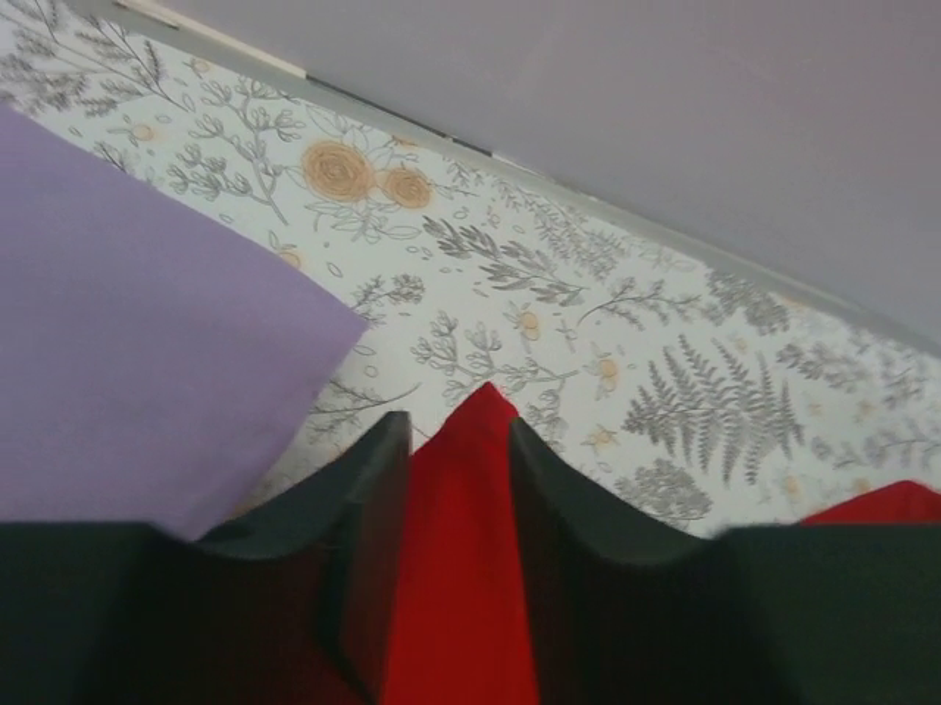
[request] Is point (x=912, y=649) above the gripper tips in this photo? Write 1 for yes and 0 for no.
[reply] 0
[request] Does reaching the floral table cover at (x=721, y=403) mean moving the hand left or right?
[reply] right
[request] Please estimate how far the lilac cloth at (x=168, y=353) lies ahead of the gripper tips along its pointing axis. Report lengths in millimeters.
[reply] 70 mm
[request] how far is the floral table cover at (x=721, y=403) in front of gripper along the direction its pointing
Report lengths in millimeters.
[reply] 139 mm
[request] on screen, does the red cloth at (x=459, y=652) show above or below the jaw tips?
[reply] below
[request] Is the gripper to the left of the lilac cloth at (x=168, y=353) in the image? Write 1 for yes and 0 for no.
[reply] 0
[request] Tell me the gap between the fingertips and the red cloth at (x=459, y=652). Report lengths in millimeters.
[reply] 150 mm
